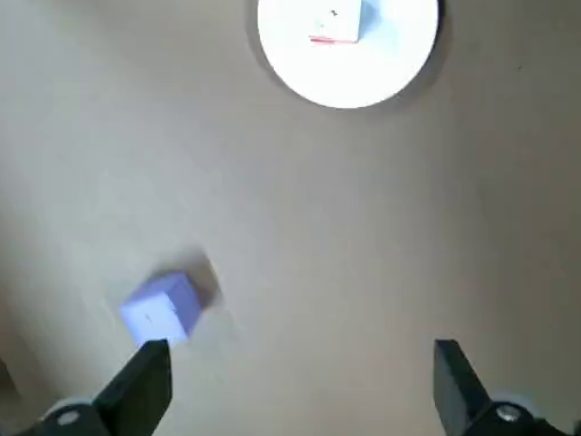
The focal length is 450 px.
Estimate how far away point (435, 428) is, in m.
0.58
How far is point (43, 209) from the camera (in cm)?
53.1
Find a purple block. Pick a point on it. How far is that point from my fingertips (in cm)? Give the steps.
Where the fingertips would meet: at (306, 343), depth ≈ 15.6 cm
Purple block: at (161, 305), depth ≈ 48.8 cm
Forward = object depth - fingertip depth = 48.8 - 15.6 = 33.2 cm
Right of the fingertips ≈ -17.7 cm
Down from the fingertips ≈ 7.6 cm
Distance = sqrt(forward^2 + right^2 + down^2) = sqrt(33.2^2 + (-17.7)^2 + 7.6^2) = 38.4 cm
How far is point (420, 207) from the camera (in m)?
0.52
